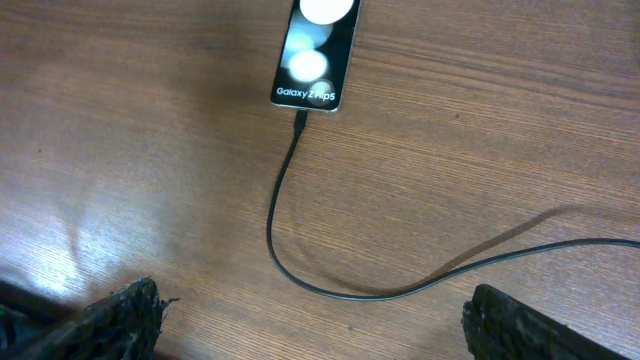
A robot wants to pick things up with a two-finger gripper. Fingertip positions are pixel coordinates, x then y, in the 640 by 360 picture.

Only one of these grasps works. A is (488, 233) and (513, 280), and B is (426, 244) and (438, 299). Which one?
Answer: A

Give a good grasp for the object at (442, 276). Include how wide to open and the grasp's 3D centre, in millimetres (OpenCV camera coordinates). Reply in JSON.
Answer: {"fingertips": [[488, 242], [502, 274]], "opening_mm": 27, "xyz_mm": [143, 63, 258]}

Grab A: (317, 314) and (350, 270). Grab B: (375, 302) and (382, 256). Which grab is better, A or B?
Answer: A

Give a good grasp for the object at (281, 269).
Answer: [[328, 307], [335, 276]]

